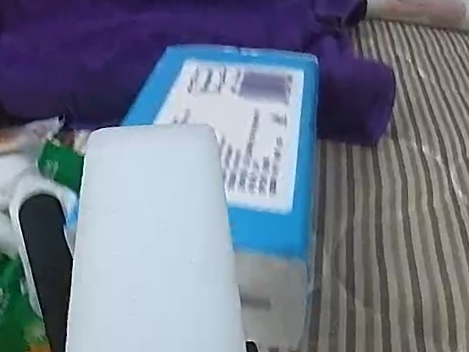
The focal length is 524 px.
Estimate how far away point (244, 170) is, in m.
0.200
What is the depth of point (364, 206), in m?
0.266
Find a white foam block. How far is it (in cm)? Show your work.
Location: (154, 314)
Endpoints: (67, 328), (244, 328)
Size in the image = 244 - 67 = 177 px
Physical size ≈ 3.2 cm
Distance = focal length · physical size / size in the image = 524 · 3.2 / 177 = 9.5 cm
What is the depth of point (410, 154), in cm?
29.6
